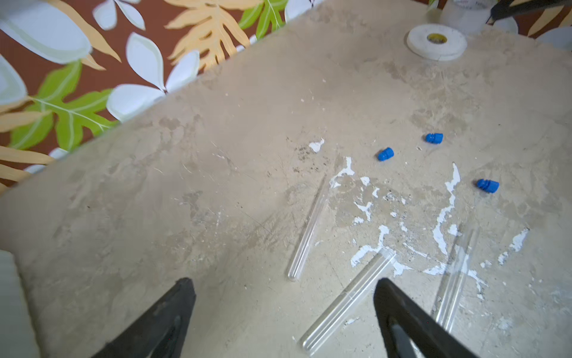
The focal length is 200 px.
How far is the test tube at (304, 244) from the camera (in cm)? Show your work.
Physical size ≈ 14.1 cm
Endpoints: (292, 280), (327, 182)
Size in the image = √((327 - 292)² + (280 - 182)²) = 104 px
Distance = focal length × physical size / size in the image = 200 × 14.1 / 104 = 27.1 cm
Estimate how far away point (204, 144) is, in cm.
36.9
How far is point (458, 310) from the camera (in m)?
0.229
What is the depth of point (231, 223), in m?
0.296
